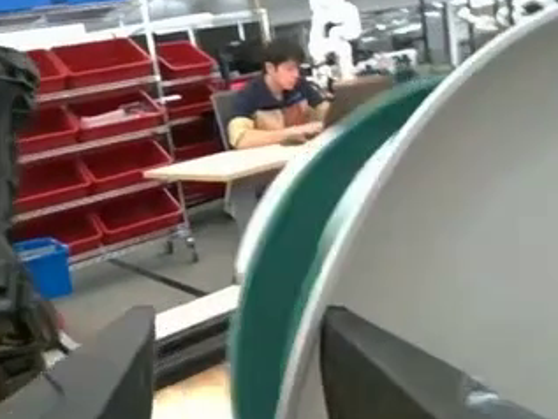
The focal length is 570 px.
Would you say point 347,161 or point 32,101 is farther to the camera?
point 32,101

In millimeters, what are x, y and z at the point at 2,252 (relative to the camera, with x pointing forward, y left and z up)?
(450, 236, -37)

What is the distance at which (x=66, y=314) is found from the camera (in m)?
3.10

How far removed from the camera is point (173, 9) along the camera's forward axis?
187.81 inches

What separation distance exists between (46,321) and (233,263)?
3.15 meters

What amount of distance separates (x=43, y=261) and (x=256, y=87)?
143.7cm

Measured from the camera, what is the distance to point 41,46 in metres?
3.39

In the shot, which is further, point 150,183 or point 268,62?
point 150,183

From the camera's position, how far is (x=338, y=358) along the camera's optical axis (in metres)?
0.09

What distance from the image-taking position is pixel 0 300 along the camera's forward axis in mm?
426

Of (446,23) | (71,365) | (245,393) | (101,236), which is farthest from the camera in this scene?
(446,23)

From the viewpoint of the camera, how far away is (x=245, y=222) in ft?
8.72

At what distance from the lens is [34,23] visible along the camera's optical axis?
332.0 cm

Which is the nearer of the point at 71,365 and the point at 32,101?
the point at 71,365

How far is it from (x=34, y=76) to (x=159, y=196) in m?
3.33

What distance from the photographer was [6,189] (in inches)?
19.40

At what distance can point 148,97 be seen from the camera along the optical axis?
371.2 cm

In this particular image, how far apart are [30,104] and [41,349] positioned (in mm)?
261

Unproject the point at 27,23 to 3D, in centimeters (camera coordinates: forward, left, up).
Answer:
(328.4, 154.3, 114.6)

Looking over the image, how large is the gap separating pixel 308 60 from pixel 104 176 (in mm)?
1471

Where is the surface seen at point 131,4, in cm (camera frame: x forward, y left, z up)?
(371.1, 99.7, 138.0)

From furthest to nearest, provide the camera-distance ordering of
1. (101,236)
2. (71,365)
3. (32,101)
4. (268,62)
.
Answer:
(101,236), (268,62), (32,101), (71,365)

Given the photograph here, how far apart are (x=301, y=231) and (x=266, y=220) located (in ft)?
0.06
